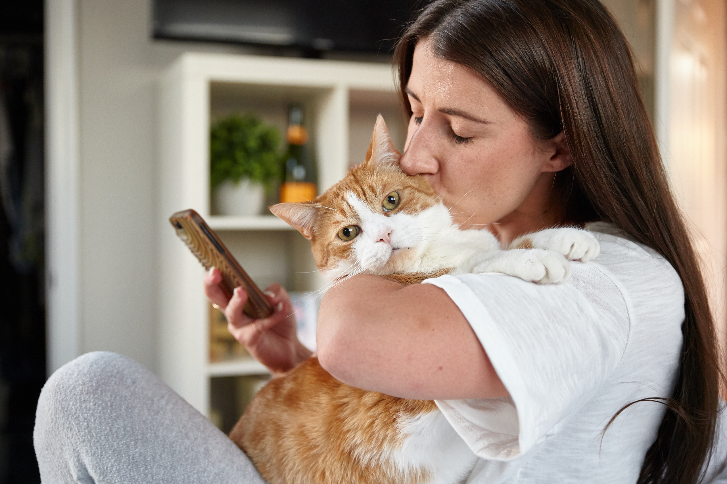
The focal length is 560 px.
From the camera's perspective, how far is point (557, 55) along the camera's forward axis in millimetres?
823

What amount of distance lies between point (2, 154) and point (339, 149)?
1.47m

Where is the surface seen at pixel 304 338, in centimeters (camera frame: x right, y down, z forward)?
(-23, 38, 219)

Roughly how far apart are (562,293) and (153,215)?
2.14m

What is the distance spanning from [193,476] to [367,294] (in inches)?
16.5

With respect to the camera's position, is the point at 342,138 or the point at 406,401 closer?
the point at 406,401

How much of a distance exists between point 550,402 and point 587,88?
495mm

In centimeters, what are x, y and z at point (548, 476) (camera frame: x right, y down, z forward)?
(26, 34, 80)

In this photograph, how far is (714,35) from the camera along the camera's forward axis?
3309 mm

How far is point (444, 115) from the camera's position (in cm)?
88

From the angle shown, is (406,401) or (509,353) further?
(406,401)

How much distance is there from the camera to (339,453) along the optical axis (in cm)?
80

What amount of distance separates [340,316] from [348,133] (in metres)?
2.14

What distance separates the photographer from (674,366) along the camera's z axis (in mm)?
823

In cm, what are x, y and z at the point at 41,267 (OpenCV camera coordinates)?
(-142, 11, 247)

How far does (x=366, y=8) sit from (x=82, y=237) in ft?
5.09

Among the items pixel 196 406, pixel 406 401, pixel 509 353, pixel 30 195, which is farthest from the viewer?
pixel 30 195

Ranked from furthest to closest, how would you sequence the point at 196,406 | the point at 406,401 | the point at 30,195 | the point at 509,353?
the point at 30,195
the point at 196,406
the point at 406,401
the point at 509,353

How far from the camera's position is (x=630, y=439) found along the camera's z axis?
32.1 inches

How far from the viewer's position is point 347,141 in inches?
90.0

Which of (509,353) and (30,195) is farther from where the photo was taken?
(30,195)

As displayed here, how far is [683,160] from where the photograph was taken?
257 centimetres

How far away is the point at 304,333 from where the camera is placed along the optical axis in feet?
7.21
